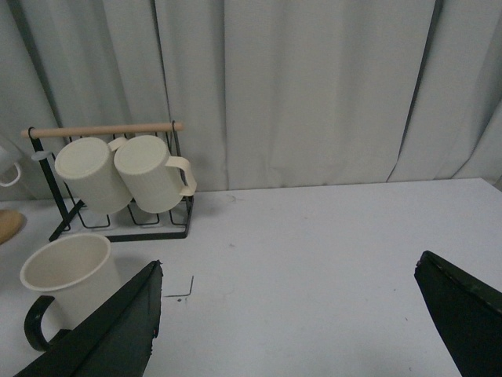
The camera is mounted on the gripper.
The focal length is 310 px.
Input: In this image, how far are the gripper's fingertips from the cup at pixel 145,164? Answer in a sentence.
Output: The gap between the jaw tips and the cup at pixel 145,164 is about 365 mm.
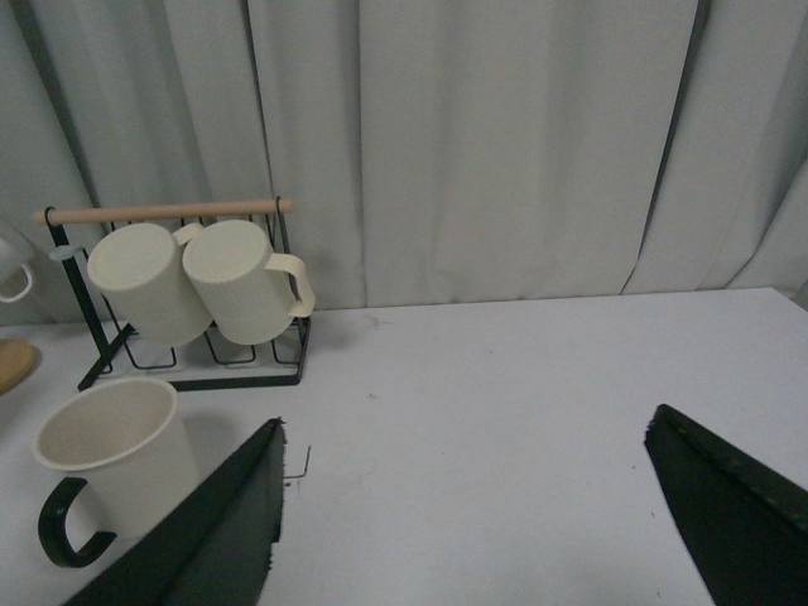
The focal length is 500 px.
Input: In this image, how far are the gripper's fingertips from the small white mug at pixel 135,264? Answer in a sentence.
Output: The gap between the jaw tips and the small white mug at pixel 135,264 is about 406 mm.
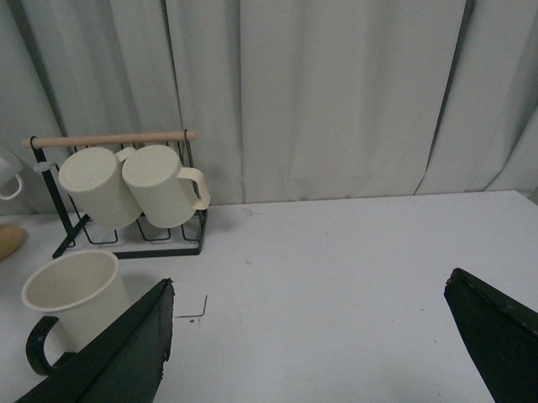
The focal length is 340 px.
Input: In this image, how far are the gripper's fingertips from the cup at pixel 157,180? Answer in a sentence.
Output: The gap between the jaw tips and the cup at pixel 157,180 is about 359 mm.
